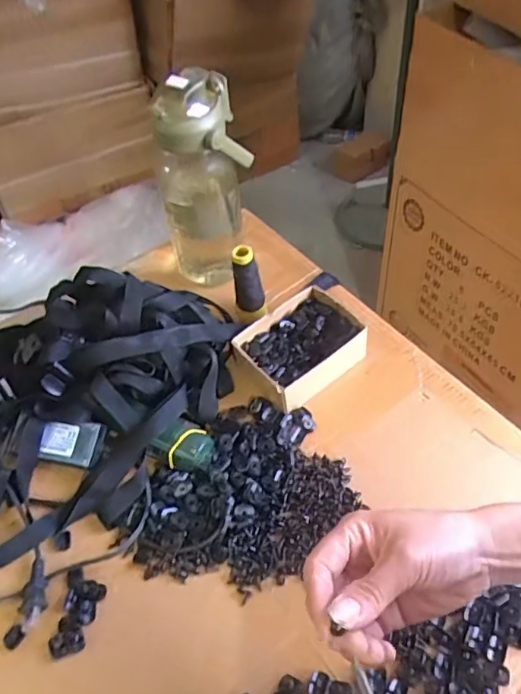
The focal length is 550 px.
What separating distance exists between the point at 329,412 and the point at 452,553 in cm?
29.1

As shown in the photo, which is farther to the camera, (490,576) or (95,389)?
(95,389)

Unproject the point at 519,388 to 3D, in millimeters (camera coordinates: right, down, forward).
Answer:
(607, 97, 1282)

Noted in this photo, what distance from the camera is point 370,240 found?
6.588ft

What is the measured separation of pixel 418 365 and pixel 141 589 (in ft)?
1.236

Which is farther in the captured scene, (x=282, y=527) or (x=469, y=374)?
(x=469, y=374)

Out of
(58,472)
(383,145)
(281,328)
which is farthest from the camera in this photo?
(383,145)

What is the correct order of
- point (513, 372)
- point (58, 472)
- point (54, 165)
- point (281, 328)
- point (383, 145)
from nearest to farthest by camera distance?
point (58, 472) → point (281, 328) → point (513, 372) → point (54, 165) → point (383, 145)

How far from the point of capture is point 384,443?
0.579 m

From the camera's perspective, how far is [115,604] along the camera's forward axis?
1.602 feet

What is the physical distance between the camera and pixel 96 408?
55.7cm

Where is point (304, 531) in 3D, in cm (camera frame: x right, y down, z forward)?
(4.2, 17.6, 52.1)

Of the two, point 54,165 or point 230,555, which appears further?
point 54,165

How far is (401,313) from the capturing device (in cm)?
154.4

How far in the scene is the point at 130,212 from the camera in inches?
72.14

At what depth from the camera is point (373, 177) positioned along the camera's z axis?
2.167m

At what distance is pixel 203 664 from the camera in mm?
459

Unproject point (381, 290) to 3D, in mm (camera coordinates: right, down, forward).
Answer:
(353, -165, 1592)

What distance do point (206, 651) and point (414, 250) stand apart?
1139mm

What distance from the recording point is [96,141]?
1879 mm

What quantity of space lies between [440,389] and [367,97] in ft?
6.273

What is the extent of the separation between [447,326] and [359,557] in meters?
1.175

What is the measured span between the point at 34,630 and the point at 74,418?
0.196m
